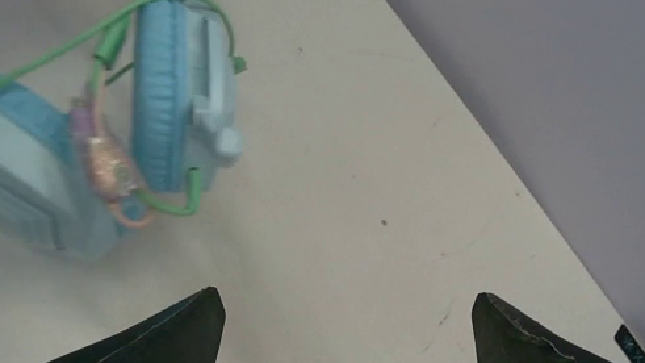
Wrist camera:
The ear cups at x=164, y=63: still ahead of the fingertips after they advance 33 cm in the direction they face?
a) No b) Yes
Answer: a
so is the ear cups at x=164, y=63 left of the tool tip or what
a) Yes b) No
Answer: a
